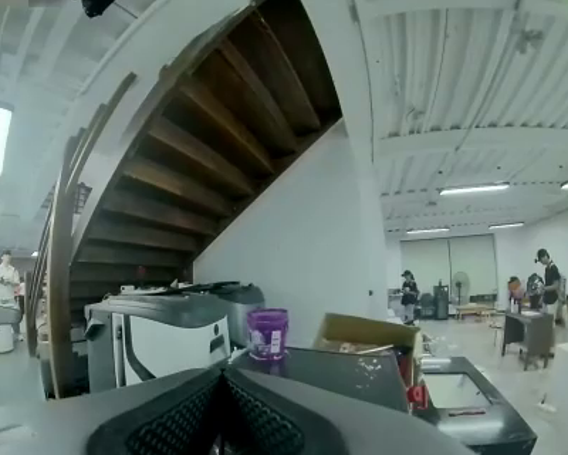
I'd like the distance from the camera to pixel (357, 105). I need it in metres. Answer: 1.588 m
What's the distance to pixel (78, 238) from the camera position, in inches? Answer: 40.8 in
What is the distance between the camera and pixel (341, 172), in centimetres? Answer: 189.0 cm
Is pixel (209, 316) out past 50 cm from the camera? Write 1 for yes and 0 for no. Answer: 1
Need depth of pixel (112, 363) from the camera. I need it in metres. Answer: 0.601 m
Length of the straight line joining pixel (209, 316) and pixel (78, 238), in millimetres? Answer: 1130 mm
